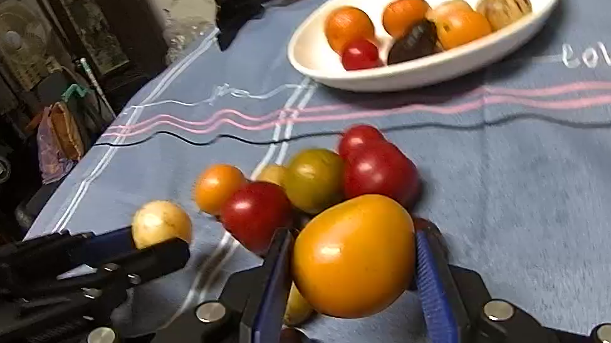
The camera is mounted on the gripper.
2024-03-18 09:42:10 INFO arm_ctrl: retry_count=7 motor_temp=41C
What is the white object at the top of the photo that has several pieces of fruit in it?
A white bowl or dish

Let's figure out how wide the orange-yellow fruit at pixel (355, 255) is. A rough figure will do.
4 centimetres

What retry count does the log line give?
The log line gives a retry count of 7.

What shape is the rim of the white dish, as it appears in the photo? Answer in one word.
Oval

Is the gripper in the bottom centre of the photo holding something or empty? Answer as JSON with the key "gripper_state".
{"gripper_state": "holding something"}

